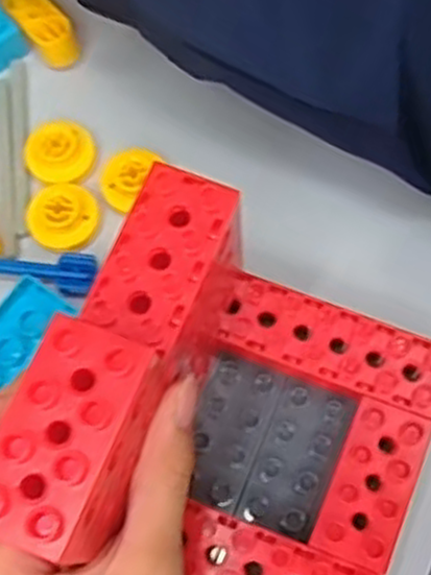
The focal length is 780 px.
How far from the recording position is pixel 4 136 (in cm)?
39.0

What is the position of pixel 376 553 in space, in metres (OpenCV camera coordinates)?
(0.061, 0.100, 0.286)

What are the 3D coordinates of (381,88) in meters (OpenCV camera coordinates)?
(0.064, -0.077, 0.303)

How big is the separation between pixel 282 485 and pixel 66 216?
0.508 ft

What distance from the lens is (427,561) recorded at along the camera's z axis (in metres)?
0.33

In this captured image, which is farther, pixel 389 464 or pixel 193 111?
pixel 193 111

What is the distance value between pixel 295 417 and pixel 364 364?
0.04 m

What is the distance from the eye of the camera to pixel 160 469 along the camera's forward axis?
251mm

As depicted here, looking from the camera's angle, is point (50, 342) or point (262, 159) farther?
point (262, 159)

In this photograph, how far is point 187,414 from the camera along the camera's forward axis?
0.837ft

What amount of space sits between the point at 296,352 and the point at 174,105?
14.7 cm

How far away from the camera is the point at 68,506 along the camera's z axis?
0.21 metres

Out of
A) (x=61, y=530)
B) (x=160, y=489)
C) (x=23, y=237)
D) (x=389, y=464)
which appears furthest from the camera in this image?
(x=23, y=237)

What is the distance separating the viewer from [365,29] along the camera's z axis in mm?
297

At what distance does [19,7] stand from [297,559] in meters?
0.30

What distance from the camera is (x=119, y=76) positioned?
404 millimetres

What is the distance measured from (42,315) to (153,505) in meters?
0.13

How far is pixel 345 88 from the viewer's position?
1.008 ft

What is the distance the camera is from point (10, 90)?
399 millimetres

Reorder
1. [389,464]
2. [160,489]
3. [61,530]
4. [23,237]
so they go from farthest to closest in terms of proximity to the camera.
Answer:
[23,237] > [389,464] > [160,489] > [61,530]

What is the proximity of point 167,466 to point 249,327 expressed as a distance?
0.09m

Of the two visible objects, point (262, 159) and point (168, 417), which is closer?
point (168, 417)

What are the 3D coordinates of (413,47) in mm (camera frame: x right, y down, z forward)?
(75, -90, 295)
